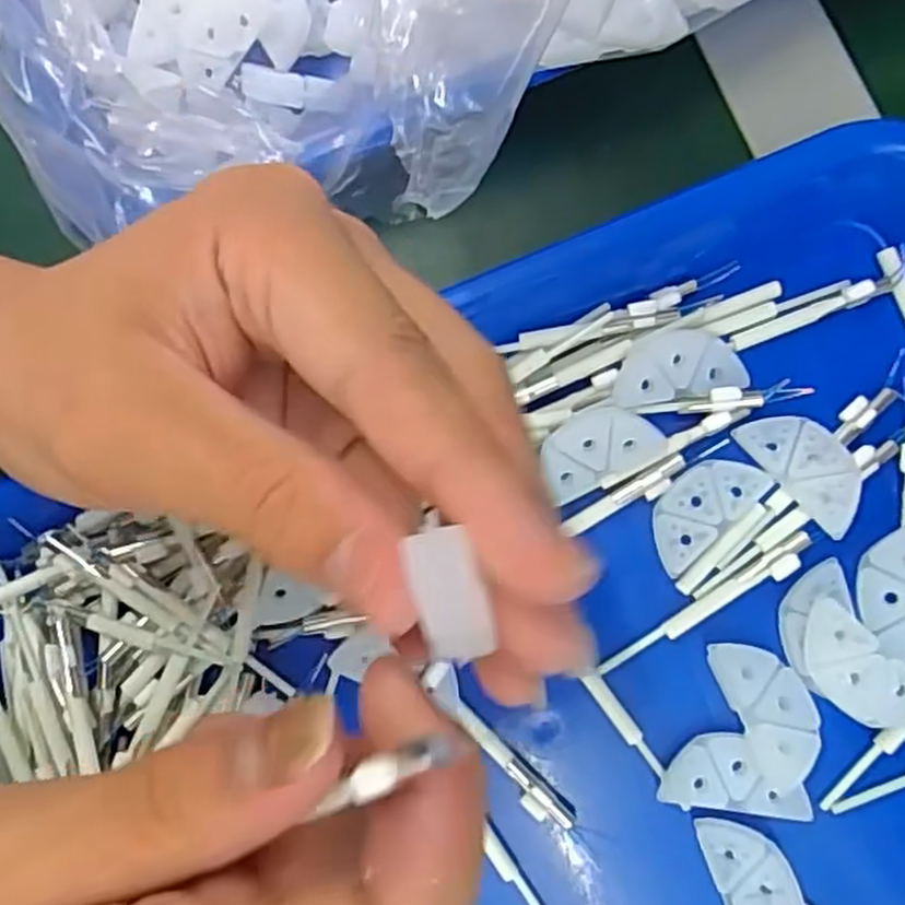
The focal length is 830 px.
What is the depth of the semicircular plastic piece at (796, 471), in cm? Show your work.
Endpoints: (741, 425), (844, 535)
Real size ~ 4.2 cm
Size in the image = sqrt((844 - 741)**2 + (535 - 425)**2) = 151 px
Distance from the camera = focal length * real size / size in the image = 830 * 4.2 / 151 = 23.1 cm
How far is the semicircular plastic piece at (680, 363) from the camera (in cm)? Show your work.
Endpoints: (611, 396), (749, 374)
Real size ~ 4.0 cm
Size in the image = sqrt((749 - 611)**2 + (396 - 374)**2) = 140 px
Distance from the camera = focal length * real size / size in the image = 830 * 4.0 / 140 = 23.7 cm
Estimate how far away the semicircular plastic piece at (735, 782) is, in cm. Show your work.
Endpoints: (657, 792), (811, 806)
Real size ~ 4.2 cm
Size in the image = sqrt((811 - 657)**2 + (806 - 792)**2) = 155 px
Distance from the camera = focal length * real size / size in the image = 830 * 4.2 / 155 = 22.5 cm
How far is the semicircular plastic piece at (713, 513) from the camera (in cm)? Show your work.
Endpoints: (664, 569), (766, 473)
Real size ~ 4.0 cm
Size in the image = sqrt((766 - 664)**2 + (569 - 473)**2) = 140 px
Distance from the camera = focal length * real size / size in the image = 830 * 4.0 / 140 = 23.7 cm
